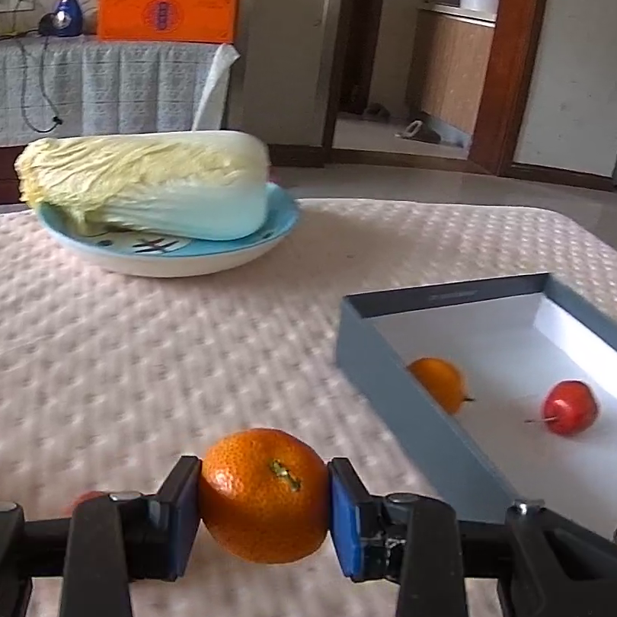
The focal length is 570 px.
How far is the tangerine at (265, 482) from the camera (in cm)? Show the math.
Physical span ≈ 3.4 cm
Edges: (265, 428), (265, 564)
Span in the image = 564 − 428 = 136 px
Distance from the camera = focal length × physical span / span in the image = 570 × 3.4 / 136 = 14.2 cm
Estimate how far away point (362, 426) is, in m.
0.286
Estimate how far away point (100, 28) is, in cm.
144.6
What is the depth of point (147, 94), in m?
1.556
